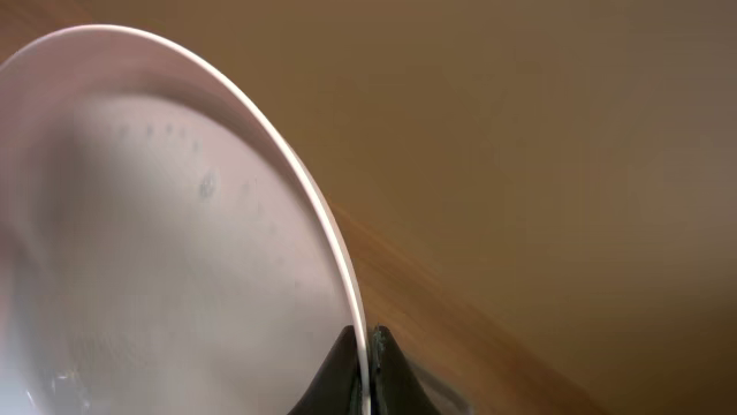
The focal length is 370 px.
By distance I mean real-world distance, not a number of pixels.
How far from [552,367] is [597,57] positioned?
0.588 m

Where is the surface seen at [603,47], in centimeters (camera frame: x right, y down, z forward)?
(30.9, -20.5, 47.8)

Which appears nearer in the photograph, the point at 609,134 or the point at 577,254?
the point at 609,134

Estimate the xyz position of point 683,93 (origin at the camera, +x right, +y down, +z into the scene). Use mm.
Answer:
(416, -147, 484)

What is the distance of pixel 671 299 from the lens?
0.625m

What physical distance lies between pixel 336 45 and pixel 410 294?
412mm

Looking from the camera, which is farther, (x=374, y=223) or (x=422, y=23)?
(x=374, y=223)

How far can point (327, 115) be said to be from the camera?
1.959 feet

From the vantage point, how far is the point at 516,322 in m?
0.714

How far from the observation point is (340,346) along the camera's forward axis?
7.9 cm

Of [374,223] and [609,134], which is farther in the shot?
[374,223]

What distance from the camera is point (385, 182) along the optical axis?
632 millimetres

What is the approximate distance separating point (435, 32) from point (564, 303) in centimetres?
51.8

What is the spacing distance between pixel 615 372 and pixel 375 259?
1.740 ft

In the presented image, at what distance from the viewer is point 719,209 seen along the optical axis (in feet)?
1.779

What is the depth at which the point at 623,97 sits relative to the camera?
50.0cm

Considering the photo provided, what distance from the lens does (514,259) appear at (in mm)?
652
